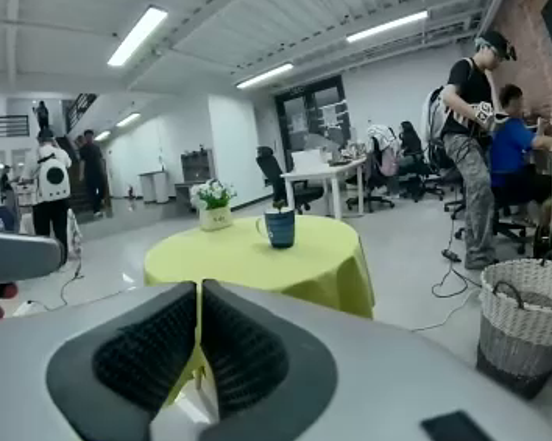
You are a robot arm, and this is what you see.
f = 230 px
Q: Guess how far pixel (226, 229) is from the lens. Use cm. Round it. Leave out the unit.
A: 86
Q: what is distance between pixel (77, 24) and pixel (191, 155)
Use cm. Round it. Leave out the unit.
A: 319
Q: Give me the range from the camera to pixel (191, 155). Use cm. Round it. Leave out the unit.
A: 446
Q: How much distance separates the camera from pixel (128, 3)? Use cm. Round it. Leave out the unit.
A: 153
